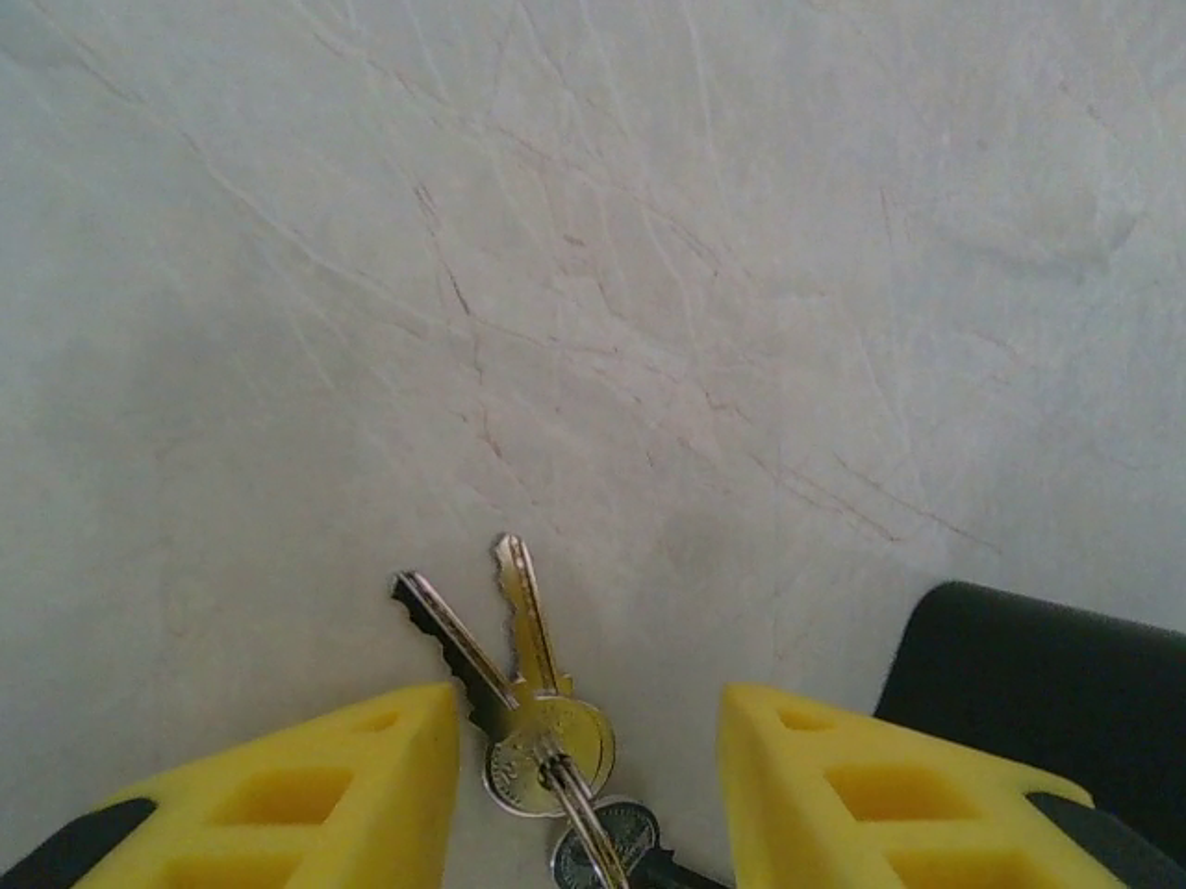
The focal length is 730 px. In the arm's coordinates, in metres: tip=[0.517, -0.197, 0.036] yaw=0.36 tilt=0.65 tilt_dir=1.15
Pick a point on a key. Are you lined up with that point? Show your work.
Key: at (627, 823)
Where the gripper would land if lowered straight down: (564, 705)
Gap right in the picture ≈ 0.011 m
Gap up in the picture ≈ -0.020 m
Picture right, in the arm's axes = (cos(yaw), sin(yaw)) = (cos(0.36), sin(0.36)) = (0.936, 0.352)
Picture up, in the arm's axes = (-sin(yaw), cos(yaw)) = (-0.352, 0.936)
Move = gap right × picture right + gap up × picture up = 0.011 × (0.936, 0.352) + (-0.020) × (-0.352, 0.936) = (0.017, -0.015) m
Goal = tip + move = (0.517, -0.197) + (0.017, -0.015) = (0.534, -0.212) m
Distance to move = √(0.017² + (-0.015)²) = 0.023 m
Lined up (within 0.02 m)? 0.023 ≥ 0.02, so no
